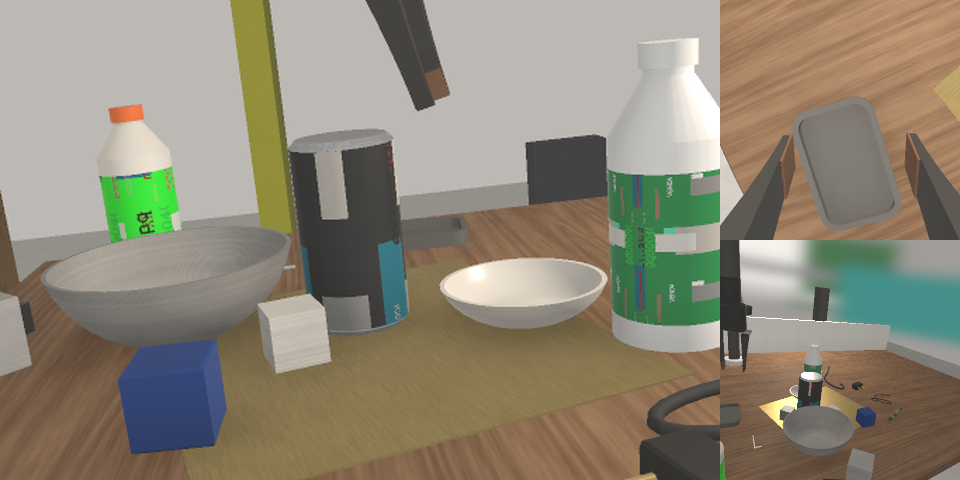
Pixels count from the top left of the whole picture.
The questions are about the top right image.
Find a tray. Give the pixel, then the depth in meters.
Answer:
(846, 164), 0.266 meters

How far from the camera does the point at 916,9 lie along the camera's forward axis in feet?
0.829

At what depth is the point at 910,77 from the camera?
25.8cm

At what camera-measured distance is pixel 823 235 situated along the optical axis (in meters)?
0.277

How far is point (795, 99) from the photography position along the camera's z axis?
0.268 m

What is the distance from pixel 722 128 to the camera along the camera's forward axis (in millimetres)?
276

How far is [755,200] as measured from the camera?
0.304ft

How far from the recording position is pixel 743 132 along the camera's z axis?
275 mm

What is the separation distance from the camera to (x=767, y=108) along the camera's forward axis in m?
0.271
